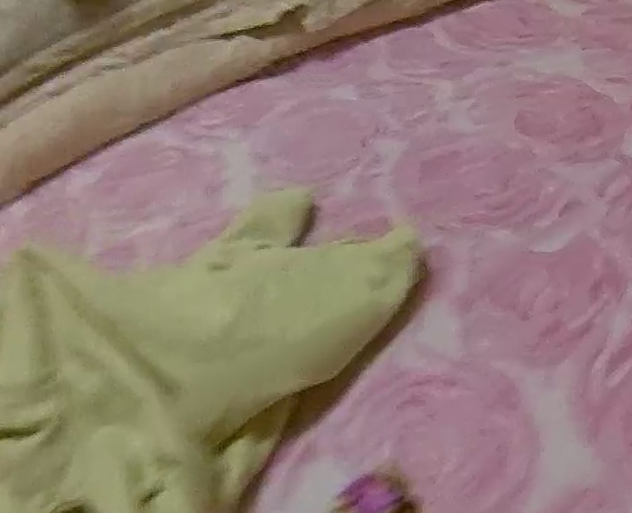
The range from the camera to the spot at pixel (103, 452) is 16.9 inches.
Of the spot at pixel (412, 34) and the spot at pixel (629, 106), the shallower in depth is the spot at pixel (629, 106).
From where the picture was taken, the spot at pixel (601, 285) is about 17.9 inches away.
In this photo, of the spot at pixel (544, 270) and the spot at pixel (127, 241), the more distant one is the spot at pixel (127, 241).
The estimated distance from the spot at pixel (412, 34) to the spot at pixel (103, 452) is 20.0 inches.
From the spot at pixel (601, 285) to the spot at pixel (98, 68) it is 20.7 inches.
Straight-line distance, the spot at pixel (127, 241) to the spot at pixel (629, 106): 18.1 inches.
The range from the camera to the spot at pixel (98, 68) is 27.0 inches.
